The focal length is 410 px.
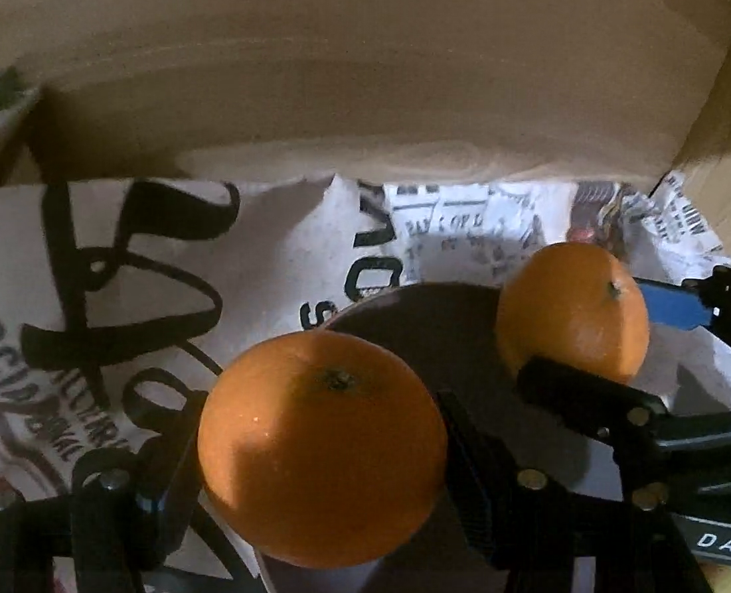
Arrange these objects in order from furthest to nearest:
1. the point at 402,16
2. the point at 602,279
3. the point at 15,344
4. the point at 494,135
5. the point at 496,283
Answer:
the point at 496,283 > the point at 494,135 > the point at 402,16 > the point at 602,279 > the point at 15,344

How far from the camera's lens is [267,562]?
0.112 metres

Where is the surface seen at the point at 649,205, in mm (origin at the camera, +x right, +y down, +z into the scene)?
(285, -88, 327)

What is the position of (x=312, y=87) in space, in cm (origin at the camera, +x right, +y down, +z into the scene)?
(-2.3, -9.9, 17.3)

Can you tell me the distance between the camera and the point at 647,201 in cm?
32.4

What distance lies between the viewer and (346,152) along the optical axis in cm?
21.0

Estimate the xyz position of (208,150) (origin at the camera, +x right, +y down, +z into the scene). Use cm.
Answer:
(-7.5, -7.1, 17.9)

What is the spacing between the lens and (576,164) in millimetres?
281

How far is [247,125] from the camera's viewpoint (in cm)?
17.7

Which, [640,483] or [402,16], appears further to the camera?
[402,16]

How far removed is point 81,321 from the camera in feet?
0.313

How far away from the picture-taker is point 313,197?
174 mm

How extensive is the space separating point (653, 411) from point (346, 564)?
92 millimetres

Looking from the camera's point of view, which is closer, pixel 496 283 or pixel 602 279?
pixel 602 279

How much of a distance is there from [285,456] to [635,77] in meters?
0.330

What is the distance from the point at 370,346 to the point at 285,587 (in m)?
0.088

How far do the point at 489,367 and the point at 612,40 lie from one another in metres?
0.228

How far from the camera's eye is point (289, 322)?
0.190 m

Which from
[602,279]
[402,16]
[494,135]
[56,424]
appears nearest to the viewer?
[56,424]

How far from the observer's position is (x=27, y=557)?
0.149ft

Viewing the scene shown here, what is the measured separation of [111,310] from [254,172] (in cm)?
11.9

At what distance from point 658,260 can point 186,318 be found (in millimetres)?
398
